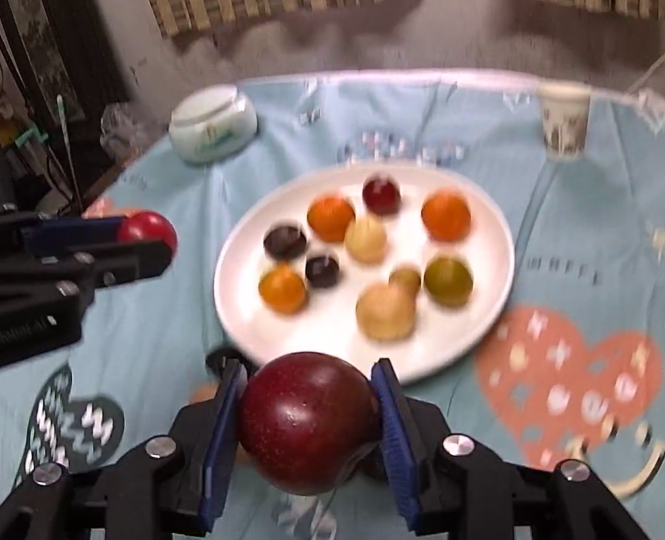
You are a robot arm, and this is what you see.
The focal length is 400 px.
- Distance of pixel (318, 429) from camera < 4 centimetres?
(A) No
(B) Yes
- A
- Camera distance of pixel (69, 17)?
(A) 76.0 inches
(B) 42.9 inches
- B
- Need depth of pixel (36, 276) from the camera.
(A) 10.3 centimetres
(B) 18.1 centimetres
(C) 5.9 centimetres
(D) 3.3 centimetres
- A
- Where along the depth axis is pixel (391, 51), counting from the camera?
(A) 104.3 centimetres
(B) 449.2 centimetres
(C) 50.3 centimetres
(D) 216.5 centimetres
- A
